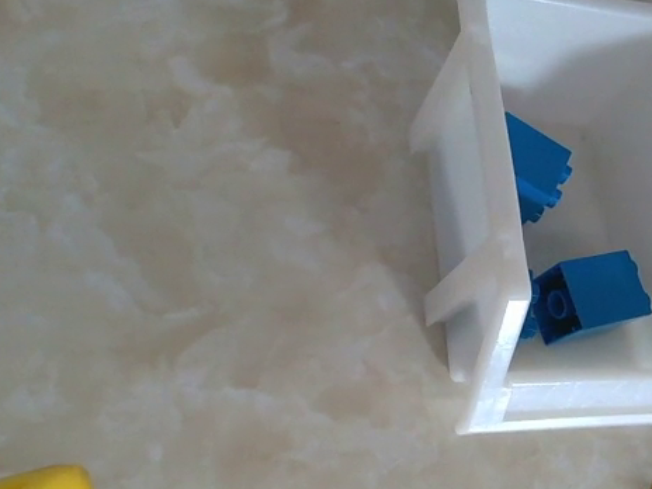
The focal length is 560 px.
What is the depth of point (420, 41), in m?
0.311
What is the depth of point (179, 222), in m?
0.243
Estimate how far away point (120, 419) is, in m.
0.212
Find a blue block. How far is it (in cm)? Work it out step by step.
Position in the image: (595, 291)
Endpoints: (578, 258), (598, 327)
Size in the image = √((598 − 578)² + (327 − 258)²) = 72 px
True size ≈ 3.2 cm
Depth = focal length × true size / size in the image = 560 × 3.2 / 72 = 24.9 cm
